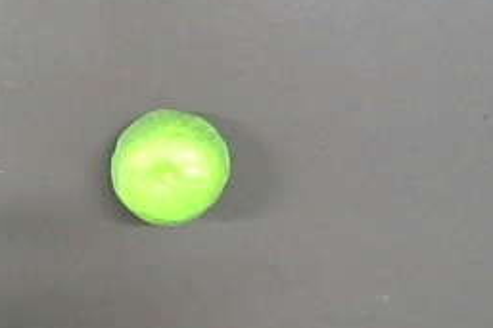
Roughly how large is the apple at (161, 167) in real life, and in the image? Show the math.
Real size ≈ 7.5 cm
Opposite edges: (110, 167), (231, 167)
Size in the image = 231 − 110 = 121 px
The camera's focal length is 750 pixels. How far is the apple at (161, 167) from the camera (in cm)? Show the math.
Depth = focal length × real size / size in the image = 750 × 7.5 / 121 = 46.5 cm
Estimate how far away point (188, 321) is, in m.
0.55
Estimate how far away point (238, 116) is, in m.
0.51
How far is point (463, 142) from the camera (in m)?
0.51
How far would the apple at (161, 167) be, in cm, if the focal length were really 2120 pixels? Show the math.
Depth = focal length × real size / size in the image = 2120 × 7.5 / 121 = 131.4 cm
